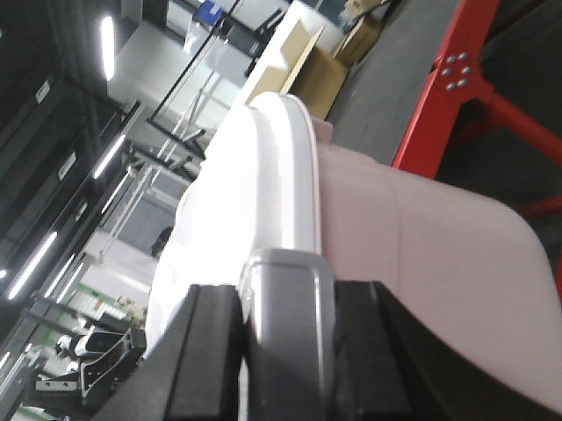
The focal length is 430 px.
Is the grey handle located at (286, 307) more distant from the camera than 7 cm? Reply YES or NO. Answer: YES
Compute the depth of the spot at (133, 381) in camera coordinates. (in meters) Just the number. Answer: 0.078
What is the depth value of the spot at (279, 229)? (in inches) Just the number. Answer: 6.6
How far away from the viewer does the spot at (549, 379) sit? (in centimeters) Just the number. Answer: 21.1
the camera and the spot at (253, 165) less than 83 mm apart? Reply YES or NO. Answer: NO
